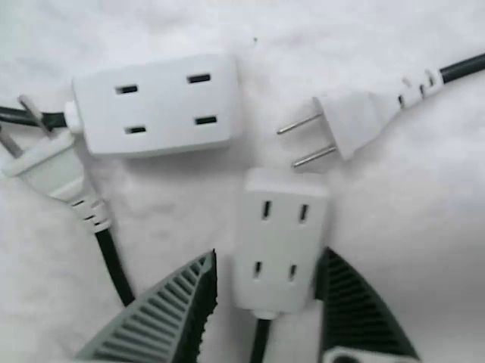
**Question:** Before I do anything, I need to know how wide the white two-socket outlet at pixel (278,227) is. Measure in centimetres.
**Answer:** about 3.1 cm

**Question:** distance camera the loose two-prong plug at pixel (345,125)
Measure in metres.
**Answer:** about 0.107 m

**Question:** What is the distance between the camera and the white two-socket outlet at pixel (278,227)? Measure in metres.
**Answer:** about 0.115 m

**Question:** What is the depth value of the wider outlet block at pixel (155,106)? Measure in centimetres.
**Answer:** about 9.7 cm

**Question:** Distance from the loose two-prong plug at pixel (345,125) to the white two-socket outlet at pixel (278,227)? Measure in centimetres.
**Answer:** about 3.9 cm

